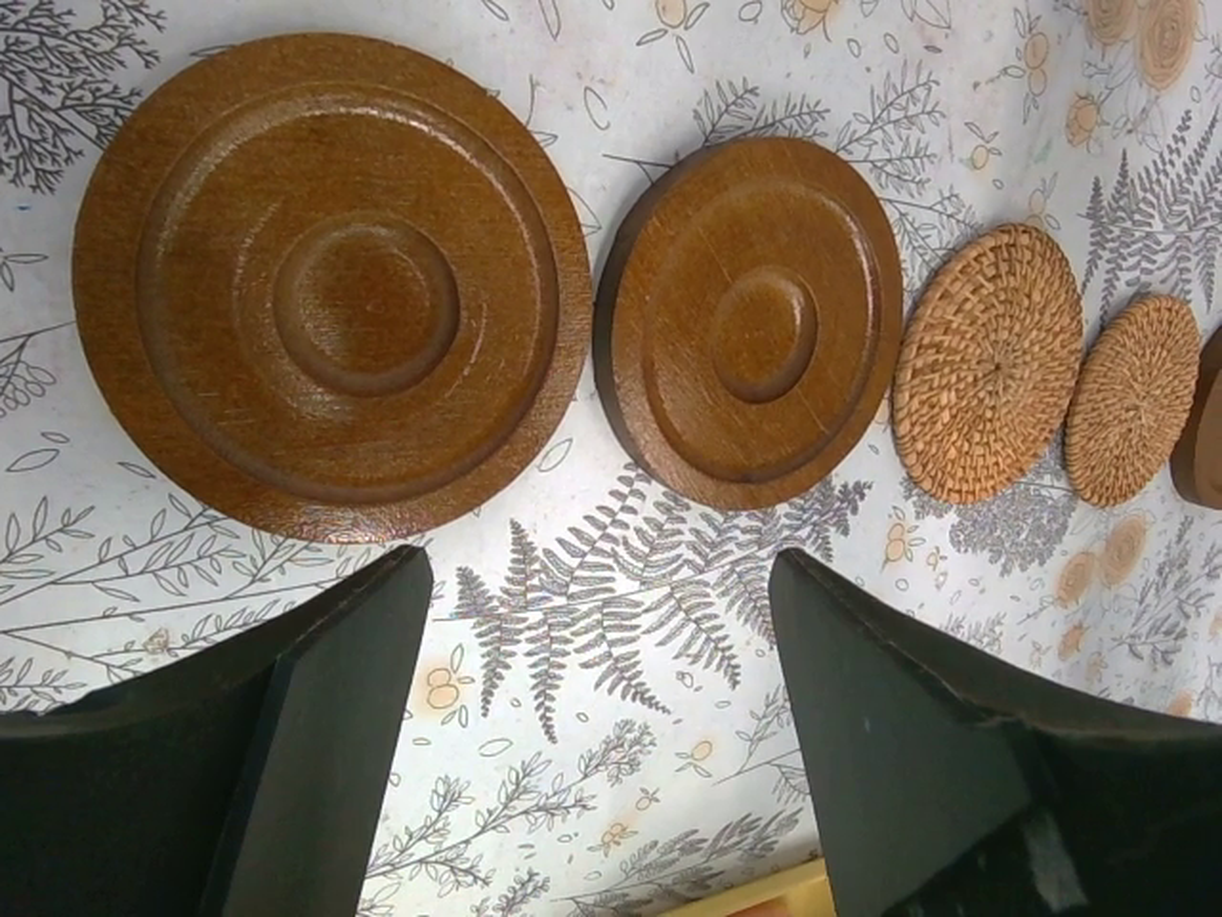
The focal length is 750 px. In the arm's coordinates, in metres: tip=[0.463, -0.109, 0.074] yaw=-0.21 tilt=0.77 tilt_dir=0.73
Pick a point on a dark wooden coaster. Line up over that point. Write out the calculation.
Dark wooden coaster: at (333, 268)
Where the gripper would land: (504, 496)
Gap right in the picture ≈ -0.035 m
Gap up in the picture ≈ 0.056 m
Picture right, in the arm's axes = (cos(yaw), sin(yaw)) = (cos(-0.21), sin(-0.21)) = (0.978, -0.208)
Picture up, in the arm's axes = (-sin(yaw), cos(yaw)) = (0.208, 0.978)
Move = gap right × picture right + gap up × picture up = -0.035 × (0.978, -0.208) + 0.056 × (0.208, 0.978) = (-0.023, 0.062) m
New position = tip + move = (0.463, -0.109) + (-0.023, 0.062) = (0.440, -0.047) m
Length of the move = √((-0.023)² + 0.062²) = 0.066 m
Lined up before moving (within 0.02 m)? 0.066 ≥ 0.02, so no
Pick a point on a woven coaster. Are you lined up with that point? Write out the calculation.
Woven coaster: at (990, 354)
Where the gripper would land: (504, 496)
Gap right in the picture ≈ 0.196 m
Gap up in the picture ≈ 0.024 m
Picture right, in the arm's axes = (cos(yaw), sin(yaw)) = (cos(-0.21), sin(-0.21)) = (0.978, -0.208)
Picture up, in the arm's axes = (-sin(yaw), cos(yaw)) = (0.208, 0.978)
Move = gap right × picture right + gap up × picture up = 0.196 × (0.978, -0.208) + 0.024 × (0.208, 0.978) = (0.197, -0.017) m
New position = tip + move = (0.463, -0.109) + (0.197, -0.017) = (0.660, -0.126) m
Length of the move = √(0.197² + (-0.017)²) = 0.198 m
Lined up (within 0.02 m)? 0.198 ≥ 0.02, so no
